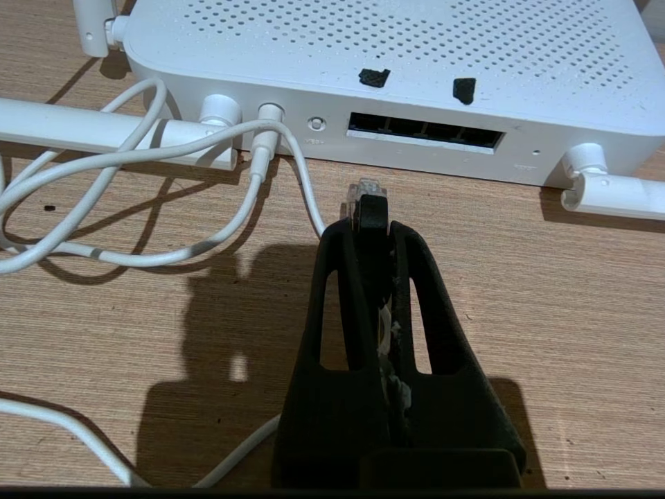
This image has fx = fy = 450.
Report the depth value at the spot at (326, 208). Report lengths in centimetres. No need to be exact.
Approximately 17 cm.
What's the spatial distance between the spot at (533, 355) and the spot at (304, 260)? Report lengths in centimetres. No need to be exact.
Approximately 8 cm.
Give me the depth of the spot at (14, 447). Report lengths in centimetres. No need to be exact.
Approximately 12 cm.
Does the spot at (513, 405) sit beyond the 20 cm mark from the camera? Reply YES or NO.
NO.
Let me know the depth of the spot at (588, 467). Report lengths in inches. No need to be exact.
Approximately 5 in.
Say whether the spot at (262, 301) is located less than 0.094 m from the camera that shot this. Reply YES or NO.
NO.
